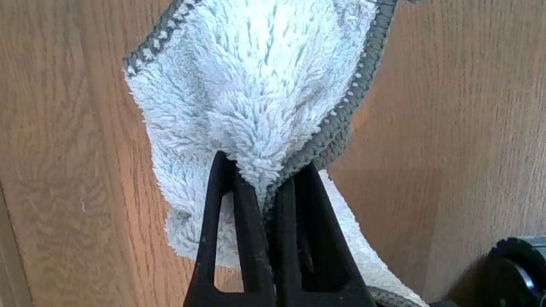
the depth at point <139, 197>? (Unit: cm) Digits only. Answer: 50.6
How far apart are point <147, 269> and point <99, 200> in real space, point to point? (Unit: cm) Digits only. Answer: 10.9
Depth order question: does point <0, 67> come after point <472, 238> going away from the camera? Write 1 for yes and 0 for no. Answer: 0
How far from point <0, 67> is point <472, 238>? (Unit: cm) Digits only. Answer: 56.9
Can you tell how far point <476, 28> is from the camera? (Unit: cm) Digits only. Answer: 48.0
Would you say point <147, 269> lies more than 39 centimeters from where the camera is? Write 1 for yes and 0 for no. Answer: 1
